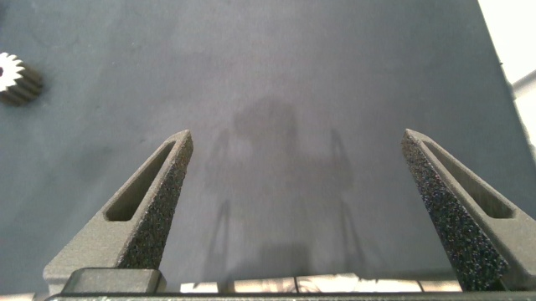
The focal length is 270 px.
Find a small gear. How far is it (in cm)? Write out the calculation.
Location: (21, 84)
Edge pixels: (20, 60), (20, 104)
Span in pixels = 104 - 60 = 44 px
Physical span ≈ 4.1 cm
Distance from the camera = focal length × physical span / span in pixels = 270 × 4.1 / 44 = 25.2 cm
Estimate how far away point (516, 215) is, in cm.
7.8
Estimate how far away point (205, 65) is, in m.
0.281
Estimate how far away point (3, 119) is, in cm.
25.6
